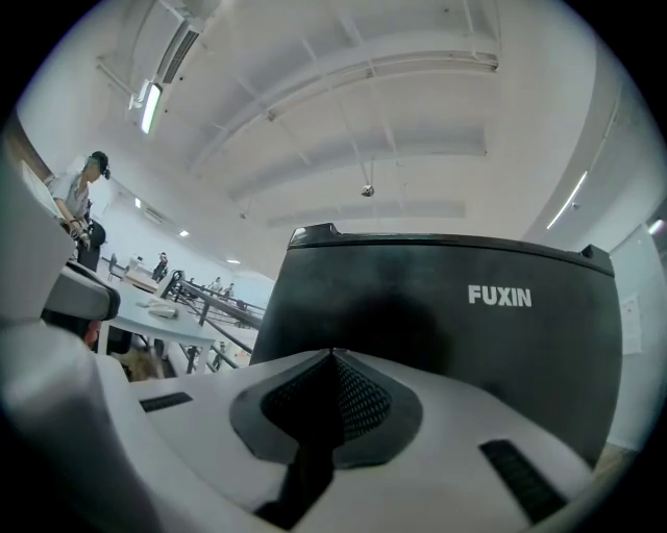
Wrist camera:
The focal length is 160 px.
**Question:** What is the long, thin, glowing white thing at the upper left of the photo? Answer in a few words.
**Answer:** A ceiling light

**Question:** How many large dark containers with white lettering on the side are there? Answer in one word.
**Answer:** One

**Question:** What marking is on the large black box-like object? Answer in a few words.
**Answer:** The white word "FUXIN"

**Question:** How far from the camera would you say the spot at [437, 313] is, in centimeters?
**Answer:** 9.5 cm

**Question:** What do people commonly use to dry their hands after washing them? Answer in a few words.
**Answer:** A towel

